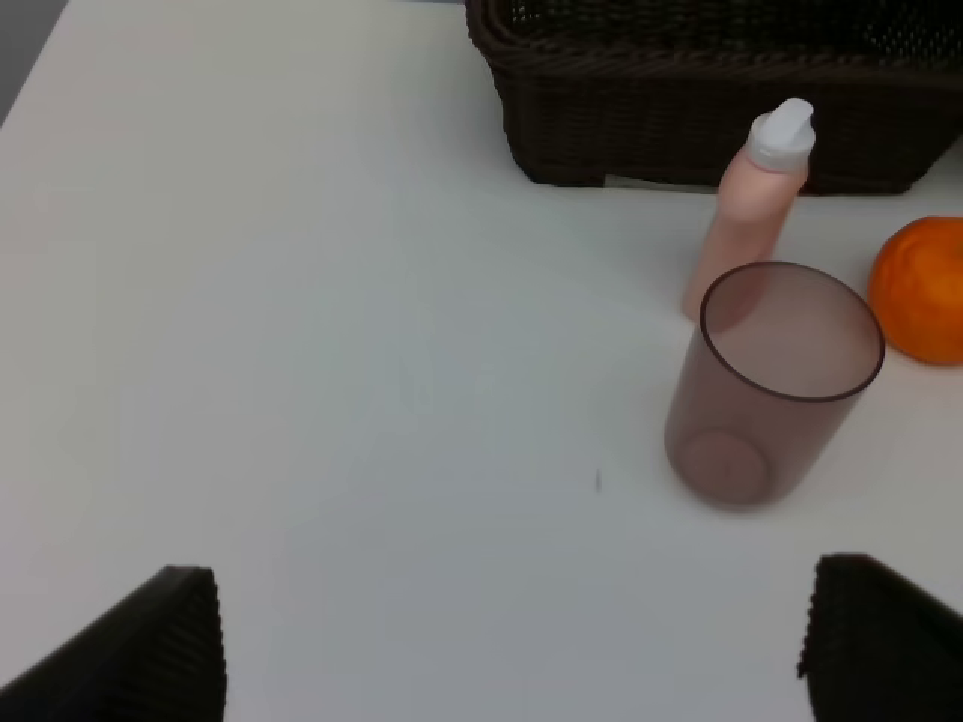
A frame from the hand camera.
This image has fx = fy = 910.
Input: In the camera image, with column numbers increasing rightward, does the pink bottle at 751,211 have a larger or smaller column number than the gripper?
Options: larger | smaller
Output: larger
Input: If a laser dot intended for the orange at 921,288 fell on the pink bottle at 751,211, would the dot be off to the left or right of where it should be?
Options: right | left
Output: left
